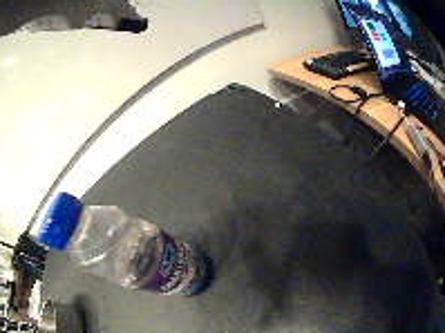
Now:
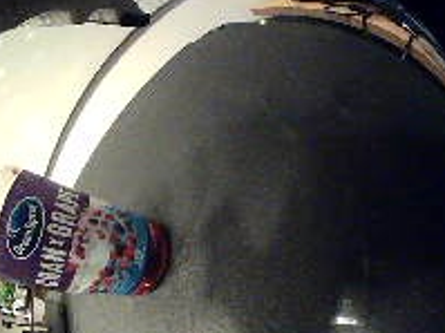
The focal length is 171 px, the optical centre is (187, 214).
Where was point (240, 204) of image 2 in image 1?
[249, 250]
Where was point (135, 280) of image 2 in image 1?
[196, 286]
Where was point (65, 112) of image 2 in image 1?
[88, 133]
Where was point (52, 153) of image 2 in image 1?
[66, 166]
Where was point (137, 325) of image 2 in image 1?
[182, 316]
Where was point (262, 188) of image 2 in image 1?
[261, 244]
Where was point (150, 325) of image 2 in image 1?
[194, 314]
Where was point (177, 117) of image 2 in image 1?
[206, 180]
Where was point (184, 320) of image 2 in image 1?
[219, 307]
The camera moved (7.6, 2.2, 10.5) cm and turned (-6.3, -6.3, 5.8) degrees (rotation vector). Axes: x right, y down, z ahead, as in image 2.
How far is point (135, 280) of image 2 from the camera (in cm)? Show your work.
In image 1: (196, 286)
Lens distortion: too large to triangulate
Depth: about 10.5 cm
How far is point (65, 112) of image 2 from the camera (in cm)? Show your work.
In image 1: (88, 133)
Lens distortion: too large to triangulate
Depth: about 45.9 cm
